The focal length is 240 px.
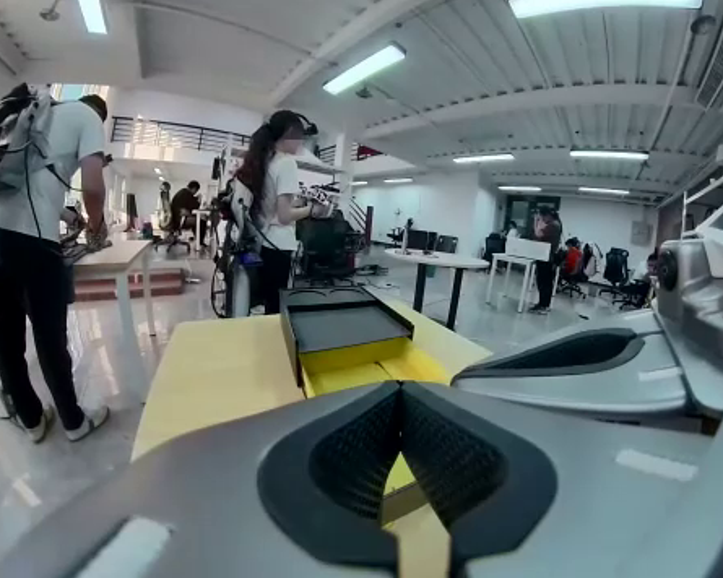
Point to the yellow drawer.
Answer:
[345,377]

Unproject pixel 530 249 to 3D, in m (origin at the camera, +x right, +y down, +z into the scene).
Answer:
(12.647, -2.869, 15.622)

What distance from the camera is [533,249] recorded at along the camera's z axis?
15400 millimetres

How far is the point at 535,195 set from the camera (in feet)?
78.53

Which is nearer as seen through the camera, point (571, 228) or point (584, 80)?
point (584, 80)

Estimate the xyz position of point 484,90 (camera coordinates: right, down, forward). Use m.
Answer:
(7.845, -13.346, 11.979)

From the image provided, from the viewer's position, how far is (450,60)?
10119 millimetres

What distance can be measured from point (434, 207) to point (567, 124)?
15565 mm

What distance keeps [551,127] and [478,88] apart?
7964mm

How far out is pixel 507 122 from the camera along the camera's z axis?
49.480ft

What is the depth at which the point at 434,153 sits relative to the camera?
23153 mm

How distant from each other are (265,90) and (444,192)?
19.95m

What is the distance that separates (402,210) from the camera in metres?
26.90

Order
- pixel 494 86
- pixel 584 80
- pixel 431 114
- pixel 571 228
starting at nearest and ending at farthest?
pixel 584 80
pixel 494 86
pixel 431 114
pixel 571 228

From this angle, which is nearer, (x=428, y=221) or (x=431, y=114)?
(x=431, y=114)

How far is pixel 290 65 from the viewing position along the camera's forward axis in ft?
39.94

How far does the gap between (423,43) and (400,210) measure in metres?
18.38

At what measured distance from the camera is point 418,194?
25.96 m
